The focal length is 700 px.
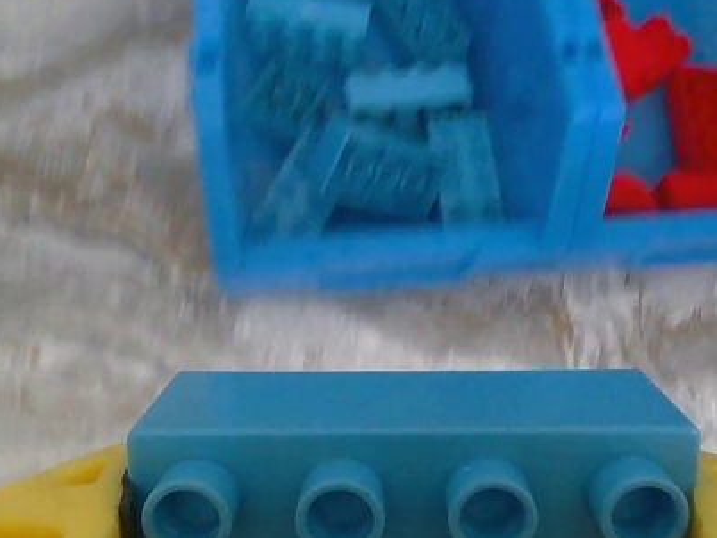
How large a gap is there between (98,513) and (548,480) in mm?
49

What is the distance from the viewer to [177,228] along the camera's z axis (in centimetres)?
35.3

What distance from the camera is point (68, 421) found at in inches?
12.58

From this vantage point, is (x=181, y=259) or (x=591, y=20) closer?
(x=591, y=20)

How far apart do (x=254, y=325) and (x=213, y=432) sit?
0.261 meters

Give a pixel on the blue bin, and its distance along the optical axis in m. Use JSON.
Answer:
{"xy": [389, 257], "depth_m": 0.299}

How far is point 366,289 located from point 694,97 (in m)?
0.213

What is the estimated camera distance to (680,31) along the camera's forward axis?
0.390 meters

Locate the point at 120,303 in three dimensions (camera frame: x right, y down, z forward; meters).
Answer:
(-0.112, 0.016, 0.339)

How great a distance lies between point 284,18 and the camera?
1.178ft

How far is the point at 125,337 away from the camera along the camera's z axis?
0.334 meters

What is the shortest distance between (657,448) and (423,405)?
2.7 centimetres

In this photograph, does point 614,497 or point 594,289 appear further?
point 594,289

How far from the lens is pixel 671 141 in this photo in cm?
38.8

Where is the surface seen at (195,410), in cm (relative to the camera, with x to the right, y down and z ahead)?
(-1.9, 1.7, 8.6)

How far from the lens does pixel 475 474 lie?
0.255ft

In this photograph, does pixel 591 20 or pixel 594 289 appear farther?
pixel 594 289

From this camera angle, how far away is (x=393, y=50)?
0.394 meters
